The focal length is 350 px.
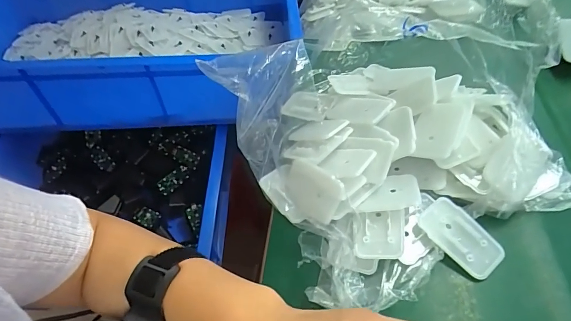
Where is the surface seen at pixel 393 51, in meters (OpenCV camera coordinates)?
(0.136, -0.137, 0.443)

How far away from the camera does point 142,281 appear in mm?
263

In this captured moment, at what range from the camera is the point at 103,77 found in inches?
20.01

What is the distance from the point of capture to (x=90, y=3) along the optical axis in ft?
2.50

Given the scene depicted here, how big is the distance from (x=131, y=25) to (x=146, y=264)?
560 mm

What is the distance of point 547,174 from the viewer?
0.32 metres

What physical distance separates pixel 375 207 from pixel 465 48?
0.19 meters

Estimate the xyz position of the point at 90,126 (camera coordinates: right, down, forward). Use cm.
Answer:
(-32.3, -5.7, 58.5)

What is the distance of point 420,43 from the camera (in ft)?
1.36

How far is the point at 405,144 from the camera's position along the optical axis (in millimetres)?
331

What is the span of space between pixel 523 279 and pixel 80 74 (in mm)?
576

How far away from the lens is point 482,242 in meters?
0.30

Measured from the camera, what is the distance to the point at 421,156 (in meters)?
0.33

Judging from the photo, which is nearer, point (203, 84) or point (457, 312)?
point (457, 312)

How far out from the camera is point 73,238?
268 millimetres

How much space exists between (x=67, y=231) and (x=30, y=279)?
1.54 inches

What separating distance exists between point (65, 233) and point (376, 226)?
0.25 m

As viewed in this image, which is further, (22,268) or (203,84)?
(203,84)

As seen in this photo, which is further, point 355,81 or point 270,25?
point 270,25

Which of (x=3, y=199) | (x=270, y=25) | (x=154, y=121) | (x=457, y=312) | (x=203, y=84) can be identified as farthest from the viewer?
(x=270, y=25)

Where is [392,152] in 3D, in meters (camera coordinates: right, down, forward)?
(0.100, -0.007, 0.329)

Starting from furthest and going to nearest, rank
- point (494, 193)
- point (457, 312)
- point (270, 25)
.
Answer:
point (270, 25), point (494, 193), point (457, 312)

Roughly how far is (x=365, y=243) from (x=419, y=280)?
5.1cm
